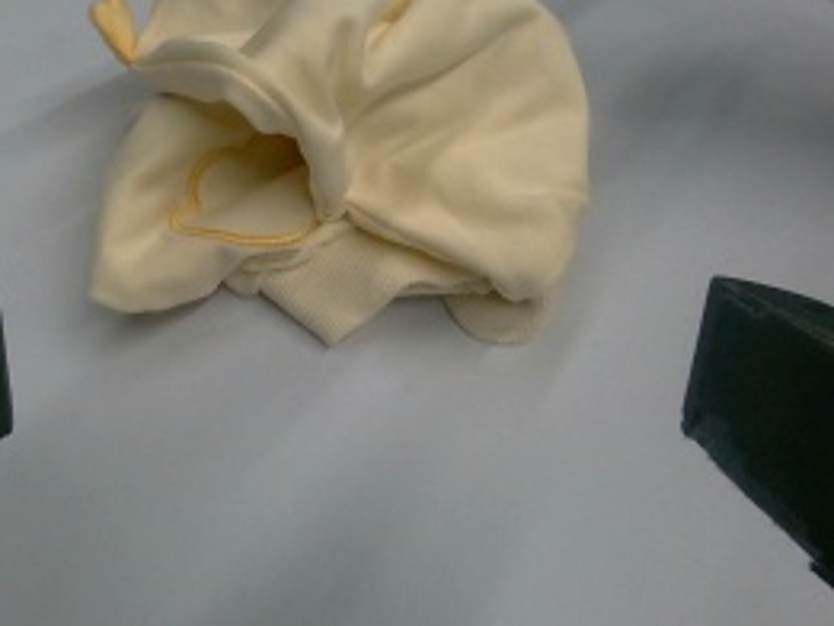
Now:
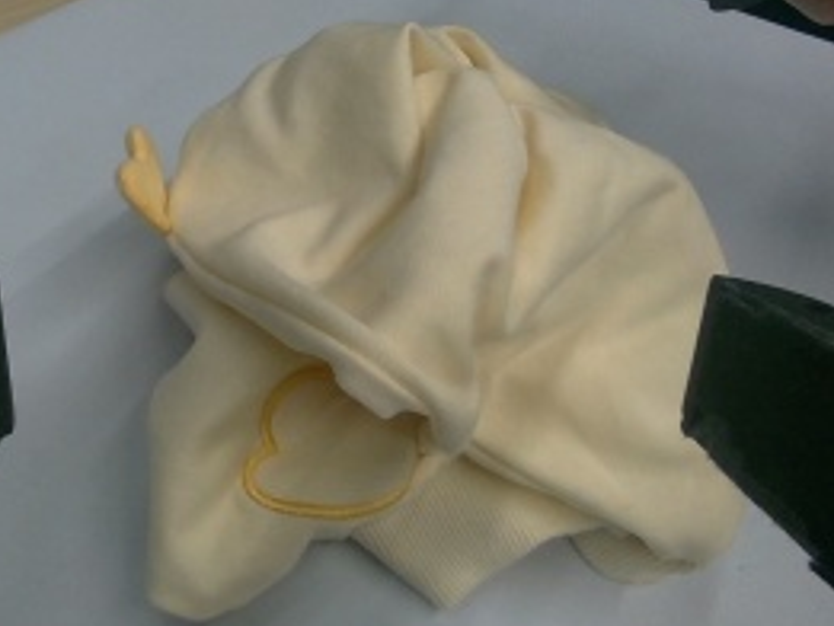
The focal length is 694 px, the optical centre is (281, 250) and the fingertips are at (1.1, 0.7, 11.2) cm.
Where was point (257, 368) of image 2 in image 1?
[185, 137]
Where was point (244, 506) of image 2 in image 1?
[167, 236]
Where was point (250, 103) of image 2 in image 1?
out of view
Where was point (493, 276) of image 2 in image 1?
[349, 33]
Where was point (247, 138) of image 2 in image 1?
out of view
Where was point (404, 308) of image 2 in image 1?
[277, 45]
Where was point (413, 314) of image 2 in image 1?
[282, 48]
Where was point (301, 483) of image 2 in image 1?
[214, 224]
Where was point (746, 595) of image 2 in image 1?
[593, 357]
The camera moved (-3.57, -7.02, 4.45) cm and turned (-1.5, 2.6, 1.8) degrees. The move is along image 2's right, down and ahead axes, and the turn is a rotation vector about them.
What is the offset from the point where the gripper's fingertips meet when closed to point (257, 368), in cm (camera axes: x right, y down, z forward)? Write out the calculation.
Same point in image 1: (185, 137)
Lens distortion: small
Without the rotation = (185, 137) rotated by (1.5, -2.6, -1.8) degrees = (148, 121)
Shift in y = 121 - 368 = -247 px
Pixels from centre = 121 - 250 = -129 px
Depth = (focal length * move down - pixels from centre * move ahead) / shift = (694 * (-7.02) - (-129) * 4.45) / (-247) = (-4871.88 - (-574.05)) / (-247) = -4297.83 / (-247) = 17.4 cm
Right of the camera = (x - centre x) * depth / focal length = (257 - 281) * 17.4 / 694 = -0.6 cm
Down from the camera = (y - centre y) * depth / focal length = (368 - 250) * 17.4 / 694 = 3.0 cm
Offset = (right, down, depth) - fingertips = (-0.6, 3.0, 17.4) - (1.1, 0.7, 11.2) = (-1.7, 2.3, 6.2) cm
Between the fingers? no
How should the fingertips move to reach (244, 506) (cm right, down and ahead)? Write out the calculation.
Same point in image 1: (167, 236)
Lens distortion: small
Without the rotation = (167, 236) rotated by (1.5, -2.6, -1.8) degrees = (134, 222)
Shift in y = 222 - 506 = -284 px
Pixels from centre = 222 - 250 = -28 px
Depth = (focal length * move down - pixels from centre * move ahead) / shift = (694 * (-7.02) - (-28) * 4.45) / (-284) = (-4871.88 - (-124.6)) / (-284) = -4747.28 / (-284) = 16.7 cm
Right of the camera = (x - centre x) * depth / focal length = (244 - 281) * 16.7 / 694 = -0.9 cm
Down from the camera = (y - centre y) * depth / focal length = (506 - 250) * 16.7 / 694 = 6.2 cm
Offset = (right, down, depth) - fingertips = (-0.9, 6.2, 16.7) - (1.1, 0.7, 11.2) = (-2.0, 5.5, 5.5) cm
Between the fingers? no
